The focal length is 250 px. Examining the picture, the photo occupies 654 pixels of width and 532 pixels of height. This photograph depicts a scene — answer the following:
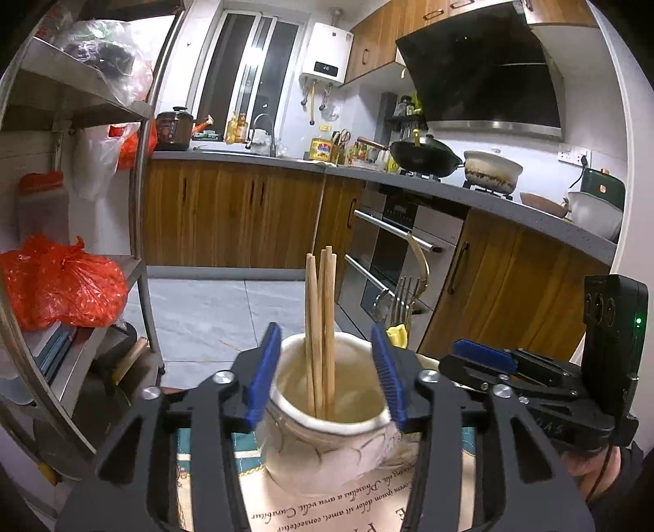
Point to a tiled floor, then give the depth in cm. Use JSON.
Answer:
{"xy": [205, 311], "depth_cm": 121.5}

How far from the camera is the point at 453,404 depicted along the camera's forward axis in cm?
6.1

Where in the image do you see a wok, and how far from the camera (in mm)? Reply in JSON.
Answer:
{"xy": [424, 157], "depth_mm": 989}

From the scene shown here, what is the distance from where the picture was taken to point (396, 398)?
71 mm

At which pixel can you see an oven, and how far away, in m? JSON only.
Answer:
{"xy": [392, 246], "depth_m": 0.905}

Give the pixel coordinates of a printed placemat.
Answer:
(328, 503)

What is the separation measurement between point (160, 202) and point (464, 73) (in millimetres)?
1781

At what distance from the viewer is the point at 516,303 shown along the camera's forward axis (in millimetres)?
452

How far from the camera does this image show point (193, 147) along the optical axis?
152.8 cm

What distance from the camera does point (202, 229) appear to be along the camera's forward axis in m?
1.368

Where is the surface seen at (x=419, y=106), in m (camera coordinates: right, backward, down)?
(0.609, -1.268, -1.023)

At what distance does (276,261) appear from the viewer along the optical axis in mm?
1628

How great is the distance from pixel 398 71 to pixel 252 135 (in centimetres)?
113.2

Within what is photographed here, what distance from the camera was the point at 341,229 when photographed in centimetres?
130.1

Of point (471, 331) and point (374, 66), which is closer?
point (471, 331)

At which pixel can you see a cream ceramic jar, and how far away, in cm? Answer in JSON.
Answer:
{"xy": [328, 454], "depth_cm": 10.8}

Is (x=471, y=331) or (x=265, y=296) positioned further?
(x=265, y=296)

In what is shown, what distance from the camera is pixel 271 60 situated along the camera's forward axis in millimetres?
1586

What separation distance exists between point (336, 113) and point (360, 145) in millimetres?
442

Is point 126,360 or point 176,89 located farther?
point 176,89

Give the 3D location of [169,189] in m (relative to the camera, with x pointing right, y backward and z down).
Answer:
(-0.885, -1.194, -0.451)

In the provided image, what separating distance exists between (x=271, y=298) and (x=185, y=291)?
1.740ft

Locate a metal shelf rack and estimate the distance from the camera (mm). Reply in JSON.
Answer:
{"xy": [138, 205], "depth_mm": 540}
